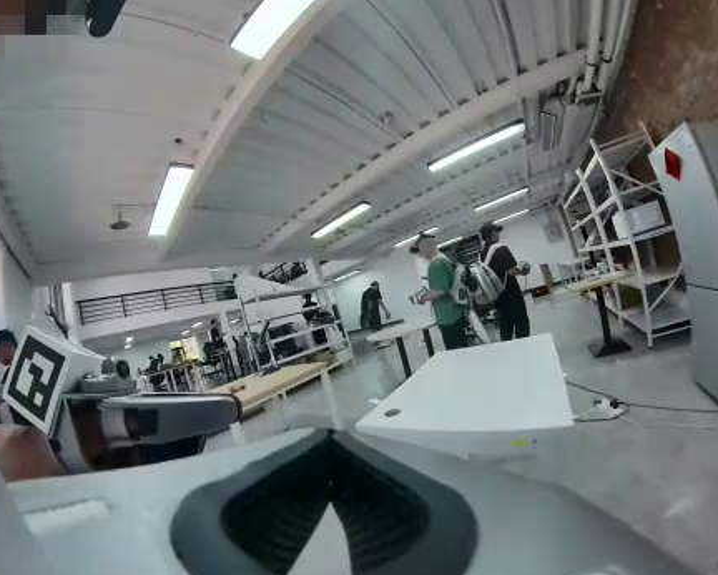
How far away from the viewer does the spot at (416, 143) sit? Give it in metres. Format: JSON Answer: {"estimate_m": 2.626}
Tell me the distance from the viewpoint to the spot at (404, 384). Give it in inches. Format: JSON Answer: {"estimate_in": 38.1}
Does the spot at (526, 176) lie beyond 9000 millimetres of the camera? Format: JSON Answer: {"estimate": false}
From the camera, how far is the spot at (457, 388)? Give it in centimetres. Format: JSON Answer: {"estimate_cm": 78.7}
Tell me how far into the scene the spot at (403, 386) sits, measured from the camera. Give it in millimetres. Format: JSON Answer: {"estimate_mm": 950}
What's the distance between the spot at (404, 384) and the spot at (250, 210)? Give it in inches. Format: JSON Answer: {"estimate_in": 121.0}
